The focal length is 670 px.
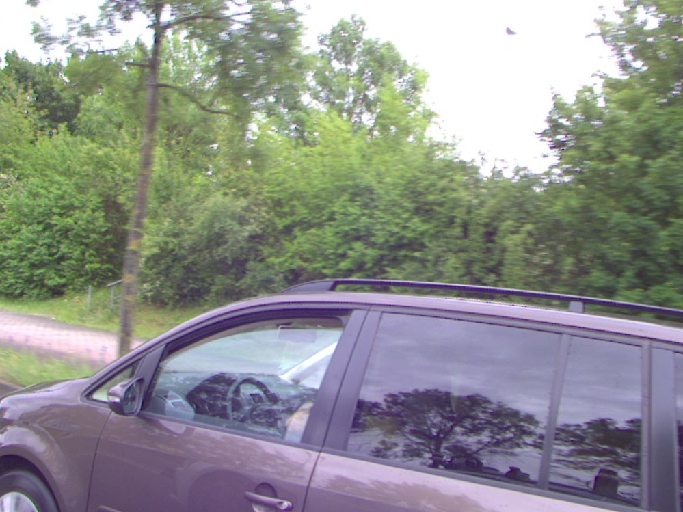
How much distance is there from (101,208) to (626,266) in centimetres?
1621

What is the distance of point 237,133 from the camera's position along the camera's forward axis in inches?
362

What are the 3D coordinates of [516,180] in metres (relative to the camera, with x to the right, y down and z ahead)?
(3.63, -1.48, 14.19)

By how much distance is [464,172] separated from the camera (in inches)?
576

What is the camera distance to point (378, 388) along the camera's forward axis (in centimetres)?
378

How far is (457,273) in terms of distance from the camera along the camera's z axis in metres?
13.2

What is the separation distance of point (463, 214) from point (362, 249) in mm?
2645

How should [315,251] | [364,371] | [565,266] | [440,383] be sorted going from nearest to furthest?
[440,383], [364,371], [565,266], [315,251]

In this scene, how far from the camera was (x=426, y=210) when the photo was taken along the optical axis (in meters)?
14.8

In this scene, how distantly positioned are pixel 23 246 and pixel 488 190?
14916mm

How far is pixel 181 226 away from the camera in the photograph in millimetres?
18374

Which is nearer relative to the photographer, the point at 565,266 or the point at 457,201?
the point at 565,266

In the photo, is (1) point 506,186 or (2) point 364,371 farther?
(1) point 506,186

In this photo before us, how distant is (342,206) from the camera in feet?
50.6

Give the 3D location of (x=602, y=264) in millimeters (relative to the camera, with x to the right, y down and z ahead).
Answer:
(4675, 162, 12186)

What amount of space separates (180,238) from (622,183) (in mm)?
12521

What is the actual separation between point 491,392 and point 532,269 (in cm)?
1127

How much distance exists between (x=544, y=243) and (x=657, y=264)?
7.85ft

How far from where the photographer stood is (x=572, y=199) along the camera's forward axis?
12325mm

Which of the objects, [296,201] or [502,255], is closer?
[502,255]

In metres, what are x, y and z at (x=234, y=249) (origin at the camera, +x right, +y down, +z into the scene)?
(-2.73, -0.15, 17.33)

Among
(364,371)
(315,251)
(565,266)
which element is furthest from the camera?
(315,251)

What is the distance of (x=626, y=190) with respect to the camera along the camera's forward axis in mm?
12453
